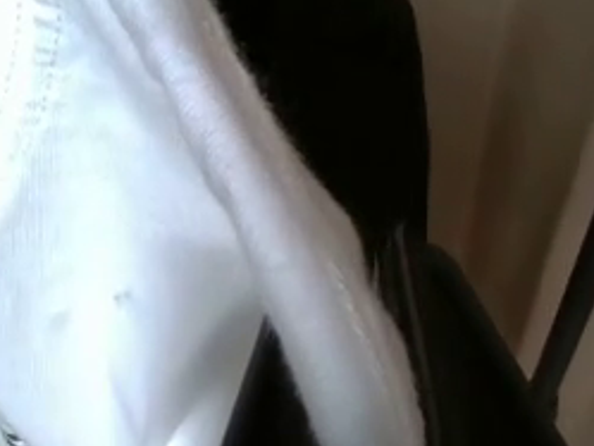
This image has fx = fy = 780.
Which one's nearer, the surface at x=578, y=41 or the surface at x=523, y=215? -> The surface at x=578, y=41.
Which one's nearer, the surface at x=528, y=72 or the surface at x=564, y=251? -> The surface at x=528, y=72.
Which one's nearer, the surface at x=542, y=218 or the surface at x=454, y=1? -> The surface at x=454, y=1.
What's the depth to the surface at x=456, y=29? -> Around 0.656 m.
